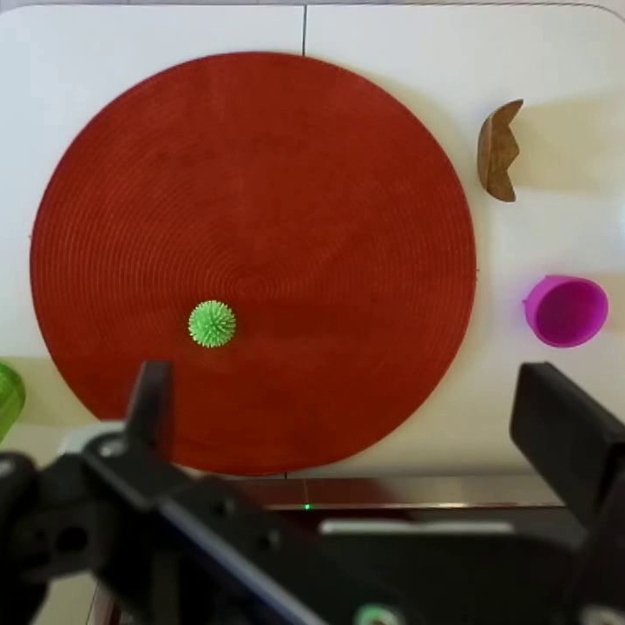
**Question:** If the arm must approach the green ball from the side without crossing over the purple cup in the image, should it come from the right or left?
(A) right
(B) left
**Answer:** B

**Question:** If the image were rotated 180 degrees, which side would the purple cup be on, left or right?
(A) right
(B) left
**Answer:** B

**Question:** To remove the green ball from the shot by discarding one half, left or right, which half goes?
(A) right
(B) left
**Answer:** B

